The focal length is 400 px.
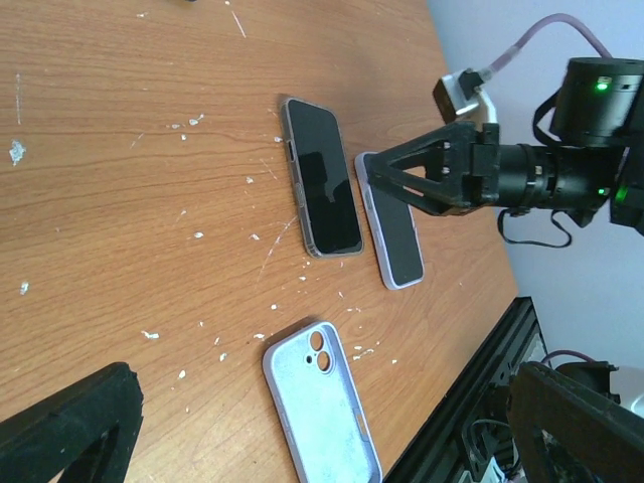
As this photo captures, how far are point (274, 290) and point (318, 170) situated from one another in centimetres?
12.1

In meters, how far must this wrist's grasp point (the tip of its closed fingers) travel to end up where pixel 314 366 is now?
0.23

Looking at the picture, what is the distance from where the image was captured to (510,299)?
688 millimetres

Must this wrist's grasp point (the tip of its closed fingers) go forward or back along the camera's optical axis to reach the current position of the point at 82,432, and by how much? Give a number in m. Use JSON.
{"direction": "back", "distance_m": 0.022}

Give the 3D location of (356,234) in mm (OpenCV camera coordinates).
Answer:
(37, -7, 382)

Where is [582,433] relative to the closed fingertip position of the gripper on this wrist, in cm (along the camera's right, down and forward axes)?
(4.5, -0.2, -2.7)

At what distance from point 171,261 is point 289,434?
5.82 inches

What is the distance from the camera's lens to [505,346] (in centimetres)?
60.6

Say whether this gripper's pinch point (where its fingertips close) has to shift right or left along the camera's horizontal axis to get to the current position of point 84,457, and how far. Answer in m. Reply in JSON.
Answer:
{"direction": "left", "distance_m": 0.050}

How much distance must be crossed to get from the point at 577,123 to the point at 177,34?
316 millimetres

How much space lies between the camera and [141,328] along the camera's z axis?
0.754ft

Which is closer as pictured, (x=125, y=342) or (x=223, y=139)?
(x=125, y=342)

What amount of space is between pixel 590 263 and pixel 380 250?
1.595ft

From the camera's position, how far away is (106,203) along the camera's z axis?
0.755ft

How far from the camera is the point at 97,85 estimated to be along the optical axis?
241 millimetres

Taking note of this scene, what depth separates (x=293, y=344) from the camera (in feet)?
1.00

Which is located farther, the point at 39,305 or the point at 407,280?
the point at 407,280

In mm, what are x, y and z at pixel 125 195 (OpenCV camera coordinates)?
(-118, -29, 239)

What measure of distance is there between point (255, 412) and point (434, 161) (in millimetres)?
259

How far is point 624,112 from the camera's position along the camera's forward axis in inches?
11.48

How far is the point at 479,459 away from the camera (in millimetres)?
453

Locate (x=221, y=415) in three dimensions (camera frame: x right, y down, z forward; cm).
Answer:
(-6.3, 11.2, 25.4)

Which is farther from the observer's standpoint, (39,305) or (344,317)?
(344,317)

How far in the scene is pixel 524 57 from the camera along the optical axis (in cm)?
66.5

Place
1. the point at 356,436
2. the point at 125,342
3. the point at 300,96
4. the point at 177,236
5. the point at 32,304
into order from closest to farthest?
the point at 32,304 → the point at 125,342 → the point at 177,236 → the point at 356,436 → the point at 300,96

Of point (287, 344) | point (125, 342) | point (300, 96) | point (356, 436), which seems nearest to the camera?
point (125, 342)

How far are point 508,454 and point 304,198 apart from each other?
44.4 cm
